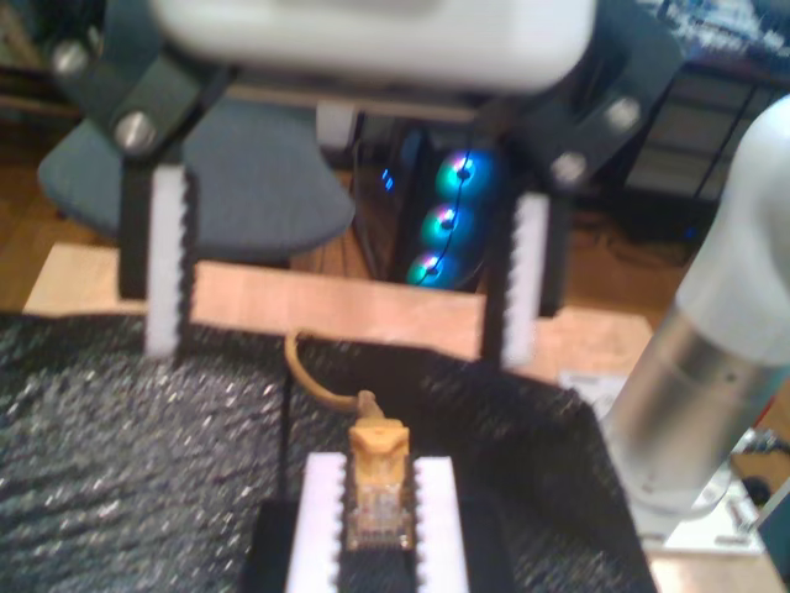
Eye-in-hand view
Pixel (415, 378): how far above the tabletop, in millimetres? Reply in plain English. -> It's 80 mm up.
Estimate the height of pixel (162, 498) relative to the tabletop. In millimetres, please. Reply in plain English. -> It's 77 mm up.
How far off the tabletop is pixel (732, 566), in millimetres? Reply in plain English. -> It's 0 mm up.
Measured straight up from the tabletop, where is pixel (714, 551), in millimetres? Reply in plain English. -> It's 0 mm up.
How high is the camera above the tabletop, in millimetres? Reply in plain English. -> The camera is at 453 mm.
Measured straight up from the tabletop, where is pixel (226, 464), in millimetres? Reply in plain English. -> It's 79 mm up.
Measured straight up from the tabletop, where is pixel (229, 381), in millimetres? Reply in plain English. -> Its height is 85 mm.
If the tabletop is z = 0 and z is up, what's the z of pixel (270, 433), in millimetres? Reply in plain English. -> It's 80 mm up.
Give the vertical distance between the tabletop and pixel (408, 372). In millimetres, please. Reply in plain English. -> Its height is 80 mm.
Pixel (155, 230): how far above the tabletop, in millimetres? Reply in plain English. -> It's 357 mm up.
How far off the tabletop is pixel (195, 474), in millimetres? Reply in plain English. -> It's 78 mm up.
